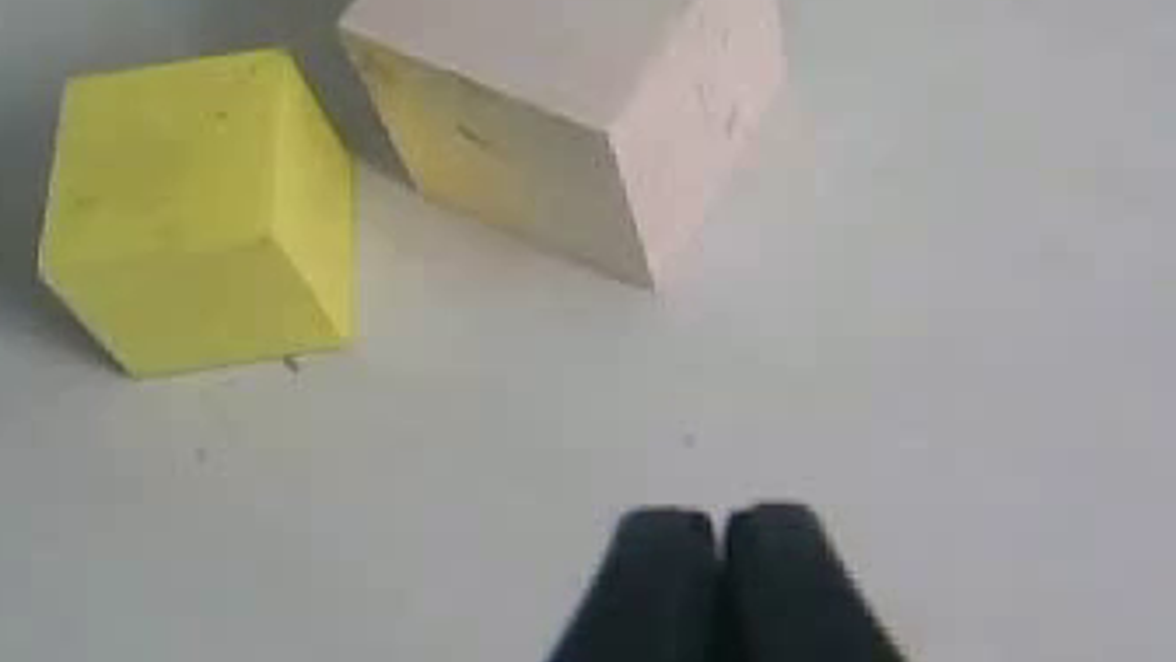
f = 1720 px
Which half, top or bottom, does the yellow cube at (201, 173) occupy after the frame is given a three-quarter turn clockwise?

bottom

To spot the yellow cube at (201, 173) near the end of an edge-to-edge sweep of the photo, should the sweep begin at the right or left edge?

right

